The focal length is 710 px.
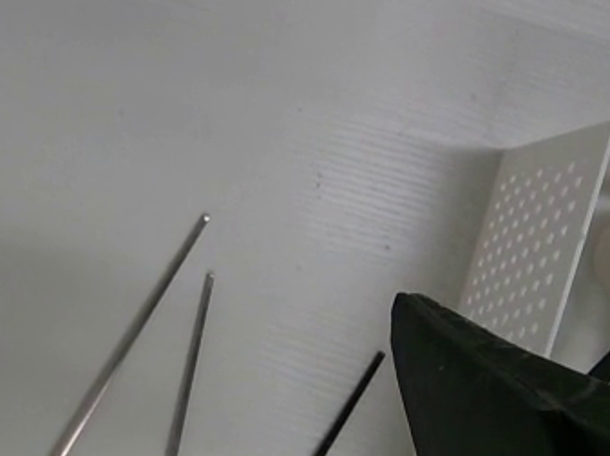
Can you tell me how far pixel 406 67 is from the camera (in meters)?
0.350

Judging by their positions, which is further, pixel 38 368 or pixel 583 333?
pixel 583 333

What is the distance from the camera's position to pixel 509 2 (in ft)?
1.166

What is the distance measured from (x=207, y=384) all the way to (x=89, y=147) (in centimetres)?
12.9

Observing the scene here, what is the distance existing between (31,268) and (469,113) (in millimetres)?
225

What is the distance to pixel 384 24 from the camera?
1.146 feet

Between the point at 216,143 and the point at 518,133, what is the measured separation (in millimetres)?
145

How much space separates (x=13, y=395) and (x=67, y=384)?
0.091 ft

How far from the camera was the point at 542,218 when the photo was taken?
0.949 ft

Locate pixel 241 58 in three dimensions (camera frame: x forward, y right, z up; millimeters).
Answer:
(342, -31, 82)

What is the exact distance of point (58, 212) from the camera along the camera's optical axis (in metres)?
0.333

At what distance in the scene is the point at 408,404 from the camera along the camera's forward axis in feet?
0.471

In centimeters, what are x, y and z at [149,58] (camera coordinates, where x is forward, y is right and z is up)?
(33.8, -7.6, 8.2)

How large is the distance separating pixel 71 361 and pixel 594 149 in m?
0.243

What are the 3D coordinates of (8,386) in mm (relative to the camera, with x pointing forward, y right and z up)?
(330, -145, -78)

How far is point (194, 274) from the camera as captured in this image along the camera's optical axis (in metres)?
0.340

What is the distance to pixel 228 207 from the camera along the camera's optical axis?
341 millimetres

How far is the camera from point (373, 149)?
34.9cm

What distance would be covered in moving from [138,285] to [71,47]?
0.395 ft
